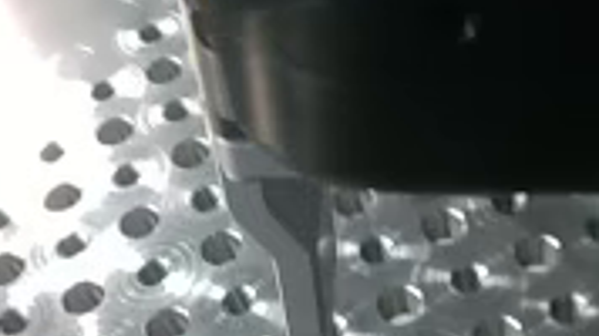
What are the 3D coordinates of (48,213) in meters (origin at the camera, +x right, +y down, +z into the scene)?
(-0.052, 0.010, 0.225)

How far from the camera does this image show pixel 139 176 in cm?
22.7

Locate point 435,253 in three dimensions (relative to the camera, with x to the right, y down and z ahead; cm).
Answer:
(2.6, 1.6, 19.7)

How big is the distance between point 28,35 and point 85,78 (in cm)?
2.5

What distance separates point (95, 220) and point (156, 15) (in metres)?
0.063

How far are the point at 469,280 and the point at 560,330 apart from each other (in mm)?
21

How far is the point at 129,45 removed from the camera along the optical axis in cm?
25.5

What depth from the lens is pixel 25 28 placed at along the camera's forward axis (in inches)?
10.52

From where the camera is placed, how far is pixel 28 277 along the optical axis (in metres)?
0.215

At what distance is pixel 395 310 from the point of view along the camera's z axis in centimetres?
19.1

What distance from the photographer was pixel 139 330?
200mm

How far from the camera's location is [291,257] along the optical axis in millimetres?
150

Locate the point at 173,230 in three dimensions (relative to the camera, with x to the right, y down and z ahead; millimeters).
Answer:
(-26, 13, 215)

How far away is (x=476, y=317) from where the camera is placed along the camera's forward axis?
0.185 metres

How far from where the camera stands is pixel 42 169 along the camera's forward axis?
234mm
